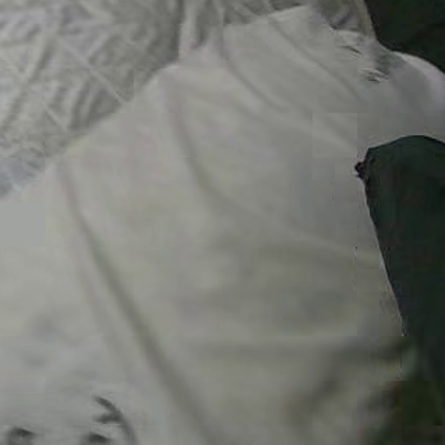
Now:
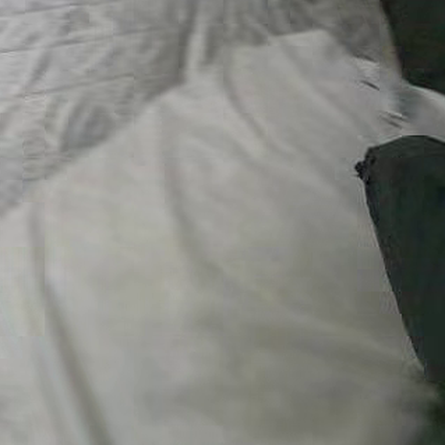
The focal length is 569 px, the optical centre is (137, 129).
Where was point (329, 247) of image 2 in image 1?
[324, 181]
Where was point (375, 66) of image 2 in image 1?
[356, 35]
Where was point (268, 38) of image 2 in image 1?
[255, 17]
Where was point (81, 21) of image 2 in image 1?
[79, 14]
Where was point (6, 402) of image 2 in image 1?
[58, 316]
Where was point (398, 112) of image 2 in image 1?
[379, 71]
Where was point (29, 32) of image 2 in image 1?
[31, 26]
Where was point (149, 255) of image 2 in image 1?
[169, 194]
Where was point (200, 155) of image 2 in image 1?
[205, 113]
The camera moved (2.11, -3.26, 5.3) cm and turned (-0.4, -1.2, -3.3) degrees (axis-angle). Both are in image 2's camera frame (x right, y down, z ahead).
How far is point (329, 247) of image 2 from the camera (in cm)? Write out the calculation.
Match in image 1: (324, 181)
Lens distortion: small
Without the rotation = (324, 181) rotated by (0.4, 1.2, 3.3) degrees = (334, 188)
Shift in y = 188 - 247 = -59 px
Pixels from centre = 188 - 129 = 59 px
Depth = (focal length * move down - pixels from centre * move ahead) / shift = (569 * (-3.26) - 59 * 5.3) / (-59) = (-1854.94 - 312.7) / (-59) = -2167.64 / (-59) = 36.7 cm
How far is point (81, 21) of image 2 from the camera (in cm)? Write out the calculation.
Match in image 1: (79, 14)
Lens distortion: small
Without the rotation = (79, 14) rotated by (0.4, 1.2, 3.3) degrees = (98, 7)
Shift in x = 98 - 81 = 17 px
Pixels from centre = 98 - 137 = -39 px
Depth = (focal length * move right - pixels from centre * move ahead) / shift = (569 * 2.11 - (-39) * 5.3) / 17 = (1200.59 - (-206.7)) / 17 = 1407.29 / 17 = 82.8 cm
